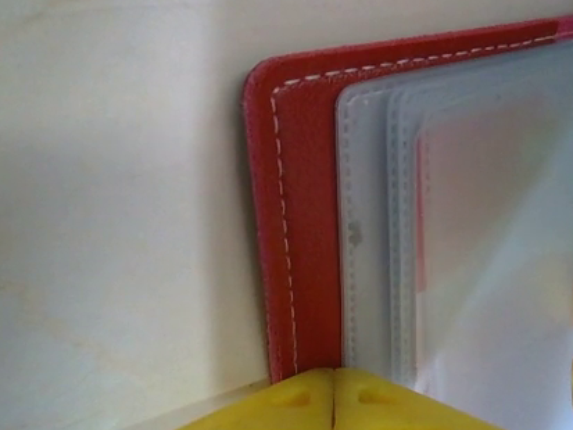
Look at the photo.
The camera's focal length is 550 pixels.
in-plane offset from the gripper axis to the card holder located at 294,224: left: 0.6 centimetres, up: 3.5 centimetres
